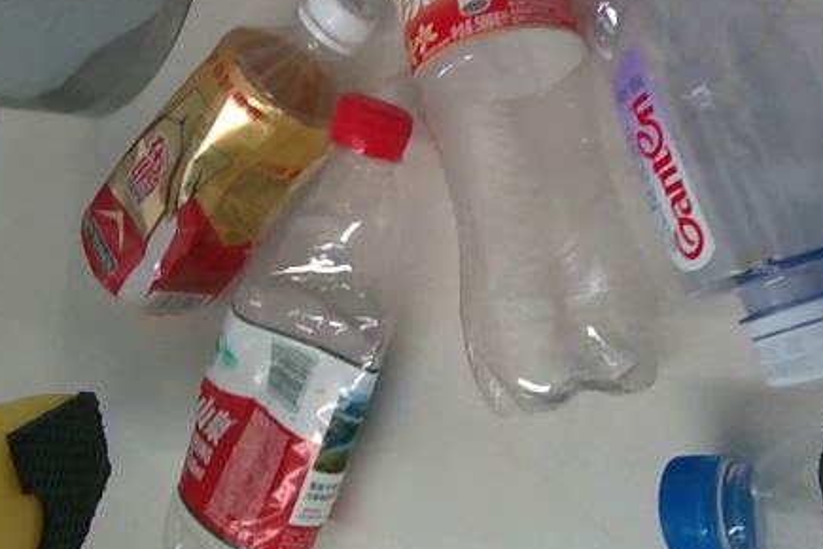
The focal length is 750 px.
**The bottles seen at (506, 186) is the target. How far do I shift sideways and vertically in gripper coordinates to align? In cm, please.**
Move 1.4 centimeters to the right and 4.1 centimeters down.

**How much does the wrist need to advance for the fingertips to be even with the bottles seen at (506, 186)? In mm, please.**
144 millimeters along the approach axis.

